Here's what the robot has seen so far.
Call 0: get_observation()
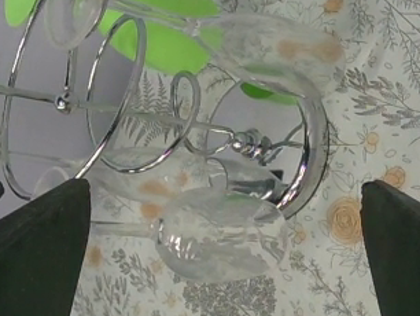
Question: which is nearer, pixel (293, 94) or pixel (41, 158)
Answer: pixel (293, 94)

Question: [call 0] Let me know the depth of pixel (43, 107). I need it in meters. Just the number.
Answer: 0.729

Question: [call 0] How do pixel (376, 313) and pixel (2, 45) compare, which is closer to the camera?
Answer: pixel (376, 313)

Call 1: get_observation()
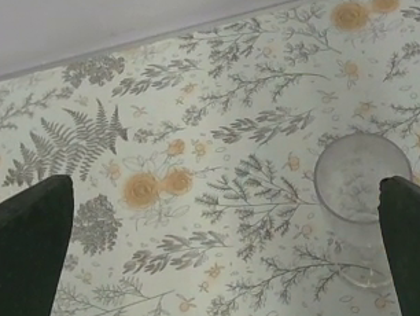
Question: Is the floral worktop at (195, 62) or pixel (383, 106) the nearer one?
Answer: pixel (383, 106)

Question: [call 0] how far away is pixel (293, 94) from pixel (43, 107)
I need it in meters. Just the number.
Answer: 0.386

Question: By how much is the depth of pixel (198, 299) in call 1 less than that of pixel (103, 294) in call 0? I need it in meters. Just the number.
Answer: 0.205

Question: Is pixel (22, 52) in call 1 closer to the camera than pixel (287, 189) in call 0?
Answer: no

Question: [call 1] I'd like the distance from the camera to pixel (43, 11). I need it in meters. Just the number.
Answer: 0.587

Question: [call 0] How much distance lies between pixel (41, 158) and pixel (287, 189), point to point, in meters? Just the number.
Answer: 0.403

